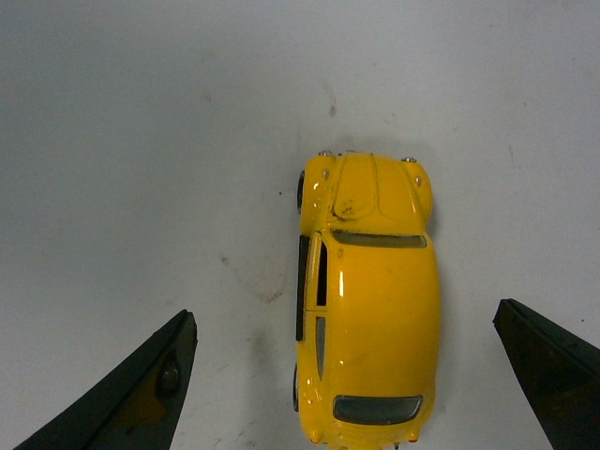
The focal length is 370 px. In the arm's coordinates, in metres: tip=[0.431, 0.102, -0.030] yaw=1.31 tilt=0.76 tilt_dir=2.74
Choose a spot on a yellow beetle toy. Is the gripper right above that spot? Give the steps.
Yellow beetle toy: pixel (370, 301)
Spot straight below the gripper: (327, 313)
Gap right in the picture ~ 0.012 m
Gap up in the picture ~ 0.003 m
Picture right, in the arm's axes = (cos(yaw), sin(yaw)) = (cos(1.31), sin(1.31)) = (0.258, 0.966)
Picture up, in the arm's axes = (-sin(yaw), cos(yaw)) = (-0.966, 0.258)
Move = gap right * picture right + gap up * picture up = 0.012 * (0.258, 0.966) + 0.003 * (-0.966, 0.258) = (0.000, 0.012) m
New position = tip + move = (0.431, 0.102) + (0.000, 0.012) = (0.431, 0.114) m
Length of the move = sqrt(0.000**2 + 0.012**2) = 0.012 m
Lined up (within 0.02 m)? 0.012 < 0.02, so yes
